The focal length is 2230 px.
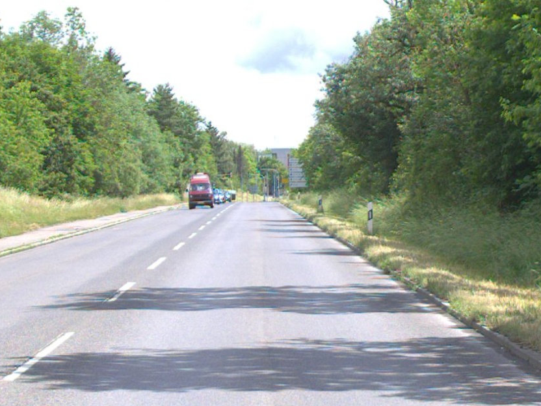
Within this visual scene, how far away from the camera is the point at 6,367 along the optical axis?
19.2 metres

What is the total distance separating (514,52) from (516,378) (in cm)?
3308

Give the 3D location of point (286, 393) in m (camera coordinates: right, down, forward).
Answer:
(0.12, 1.38, 16.26)

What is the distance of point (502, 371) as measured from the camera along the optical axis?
60.7ft

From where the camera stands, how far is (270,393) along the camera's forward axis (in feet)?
53.4

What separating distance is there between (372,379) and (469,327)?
6625 millimetres

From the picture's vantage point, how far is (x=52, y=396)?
53.0 ft

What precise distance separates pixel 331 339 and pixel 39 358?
150 inches

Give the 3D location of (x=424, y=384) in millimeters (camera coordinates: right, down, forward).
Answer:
(1200, 1402, 17288)

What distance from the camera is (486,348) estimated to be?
20791 mm

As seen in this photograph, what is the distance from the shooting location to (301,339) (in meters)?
22.4

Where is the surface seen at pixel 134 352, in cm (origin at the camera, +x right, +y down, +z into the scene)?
(-126, 138, 2071)

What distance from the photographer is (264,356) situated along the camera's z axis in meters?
19.9

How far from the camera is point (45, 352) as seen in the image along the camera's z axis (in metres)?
20.9

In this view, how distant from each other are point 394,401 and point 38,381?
10.4 ft

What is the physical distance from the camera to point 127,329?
23937 millimetres
